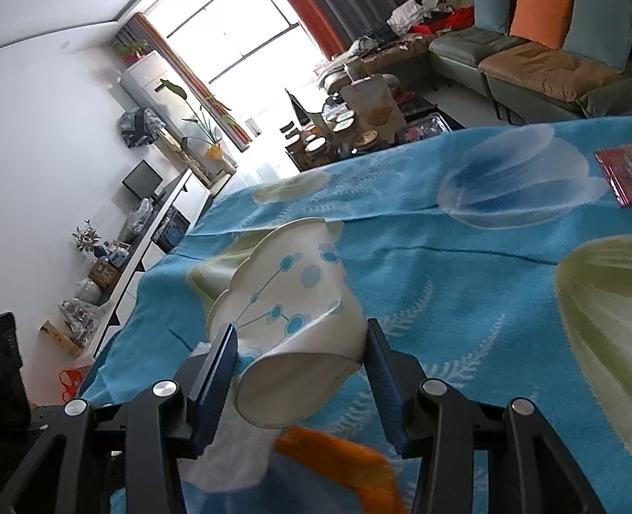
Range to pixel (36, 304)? The depth is 125.9 centimeters.
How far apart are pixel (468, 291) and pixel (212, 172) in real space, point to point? They're about 325.5 centimeters apart.
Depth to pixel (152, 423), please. The camera is 5.9 centimeters from pixel (152, 423).
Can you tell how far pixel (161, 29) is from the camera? Roughly 261.1 centimeters from the viewpoint.
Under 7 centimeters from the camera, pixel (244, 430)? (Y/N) N.
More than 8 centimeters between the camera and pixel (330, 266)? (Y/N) Y.
